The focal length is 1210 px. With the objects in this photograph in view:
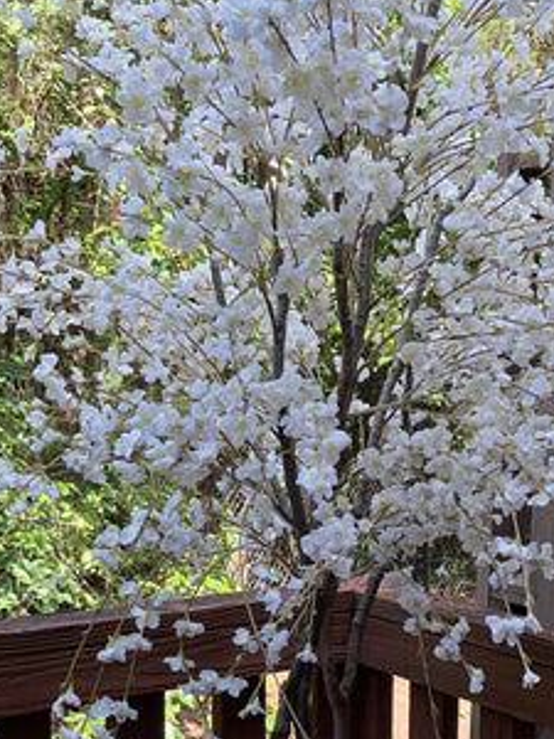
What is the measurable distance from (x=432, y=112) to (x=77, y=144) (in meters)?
0.30

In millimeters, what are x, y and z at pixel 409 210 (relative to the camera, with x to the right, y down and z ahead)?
(125, -145, 1152)

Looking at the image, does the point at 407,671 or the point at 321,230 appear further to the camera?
the point at 407,671

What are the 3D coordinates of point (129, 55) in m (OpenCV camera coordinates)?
(-0.12, -0.26, 1.07)

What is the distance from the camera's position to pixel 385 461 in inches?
41.9

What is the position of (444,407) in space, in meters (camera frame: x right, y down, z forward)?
(0.16, 0.04, 1.17)

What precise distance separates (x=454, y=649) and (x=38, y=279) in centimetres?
53

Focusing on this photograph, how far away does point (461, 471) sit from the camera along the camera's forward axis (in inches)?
41.4

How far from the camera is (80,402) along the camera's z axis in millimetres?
1162

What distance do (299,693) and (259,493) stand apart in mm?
242

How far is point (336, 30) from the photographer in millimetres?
986

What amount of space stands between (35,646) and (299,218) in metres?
0.60

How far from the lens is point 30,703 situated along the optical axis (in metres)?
1.32

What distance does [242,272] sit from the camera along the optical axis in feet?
3.81

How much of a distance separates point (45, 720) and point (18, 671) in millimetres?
79

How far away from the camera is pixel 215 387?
1.02 metres

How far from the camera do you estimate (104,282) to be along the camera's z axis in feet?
3.68

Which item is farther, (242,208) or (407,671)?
(407,671)

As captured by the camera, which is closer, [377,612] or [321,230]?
[321,230]

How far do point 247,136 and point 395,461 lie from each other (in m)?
0.30

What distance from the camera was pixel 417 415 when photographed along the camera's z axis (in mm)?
1162
